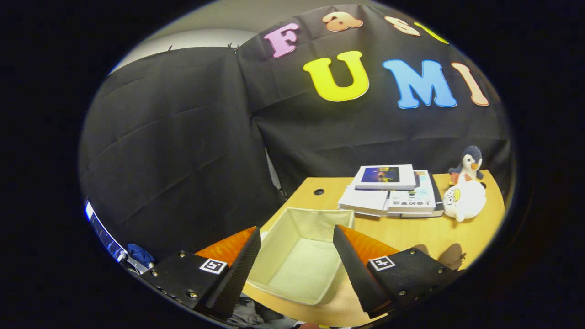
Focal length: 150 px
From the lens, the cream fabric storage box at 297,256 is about 39.6 cm away.
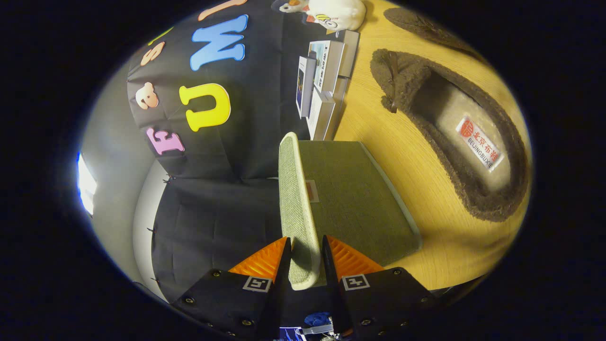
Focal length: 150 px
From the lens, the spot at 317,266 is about 10.7 cm away.
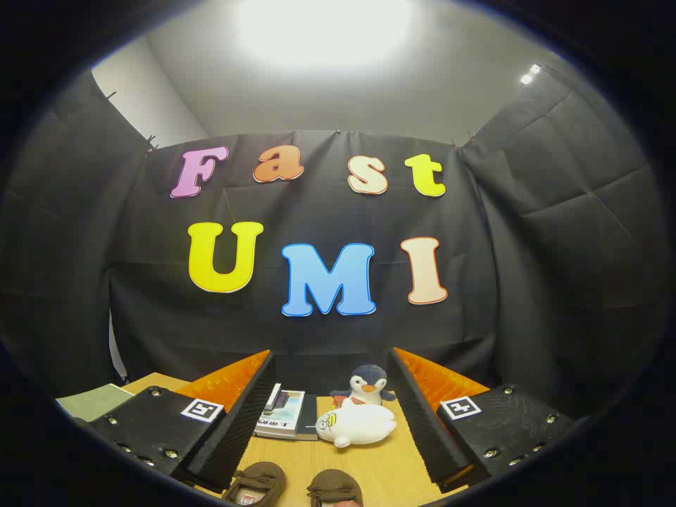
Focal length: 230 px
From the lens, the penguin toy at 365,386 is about 49.5 cm away.
